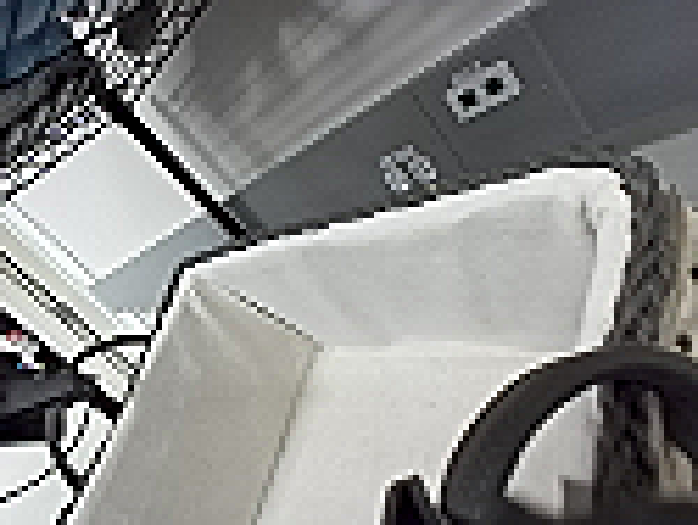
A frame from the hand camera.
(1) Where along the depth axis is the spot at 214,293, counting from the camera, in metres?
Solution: Approx. 0.405 m
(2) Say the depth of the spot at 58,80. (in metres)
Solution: Approx. 0.489 m
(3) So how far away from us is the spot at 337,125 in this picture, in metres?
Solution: Approx. 0.611 m
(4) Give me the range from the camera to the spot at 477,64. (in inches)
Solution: Approx. 16.6 in
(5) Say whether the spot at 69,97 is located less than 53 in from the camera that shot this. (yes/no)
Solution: Yes
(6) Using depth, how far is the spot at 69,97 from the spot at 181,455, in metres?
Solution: Approx. 0.421 m
